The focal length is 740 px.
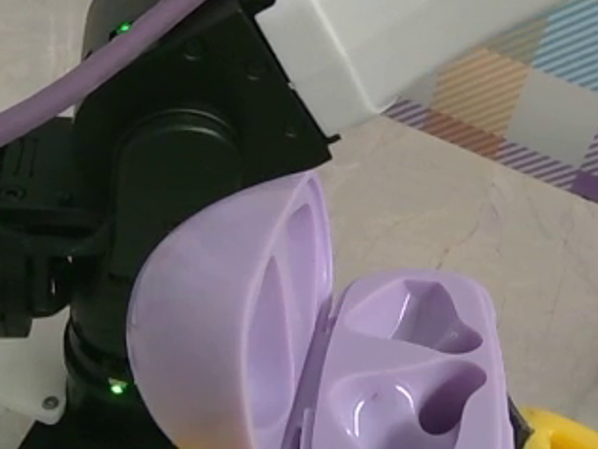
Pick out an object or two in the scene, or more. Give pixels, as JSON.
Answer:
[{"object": "purple cable", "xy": [189, 4]}]

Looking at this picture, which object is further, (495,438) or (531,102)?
(531,102)

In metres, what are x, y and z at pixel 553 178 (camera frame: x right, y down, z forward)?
(0.276, -0.050, 0.774)

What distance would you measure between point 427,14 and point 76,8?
2.210 ft

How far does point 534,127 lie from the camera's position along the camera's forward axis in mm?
756

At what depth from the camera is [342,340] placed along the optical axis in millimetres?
85

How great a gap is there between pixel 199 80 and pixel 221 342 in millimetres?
141

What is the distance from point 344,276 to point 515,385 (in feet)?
0.48

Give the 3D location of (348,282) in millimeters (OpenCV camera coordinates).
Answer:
(38, 42, 551)

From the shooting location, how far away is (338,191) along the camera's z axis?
0.64 metres

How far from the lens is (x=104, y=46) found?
197mm

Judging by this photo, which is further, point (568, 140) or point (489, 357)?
point (568, 140)

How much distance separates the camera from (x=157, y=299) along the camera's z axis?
0.247ft

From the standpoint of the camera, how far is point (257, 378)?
0.07 metres

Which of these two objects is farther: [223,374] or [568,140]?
[568,140]

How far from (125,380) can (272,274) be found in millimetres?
224

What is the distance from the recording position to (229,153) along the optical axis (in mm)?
204

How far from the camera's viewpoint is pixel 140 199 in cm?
21.1
